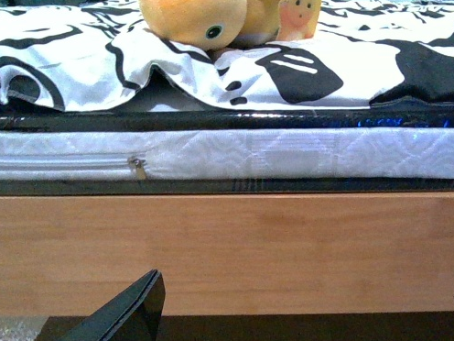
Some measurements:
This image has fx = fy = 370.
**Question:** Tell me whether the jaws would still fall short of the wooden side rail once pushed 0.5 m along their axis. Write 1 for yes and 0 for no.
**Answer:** 0

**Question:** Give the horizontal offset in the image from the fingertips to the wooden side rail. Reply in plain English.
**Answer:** About 0.007 m left.

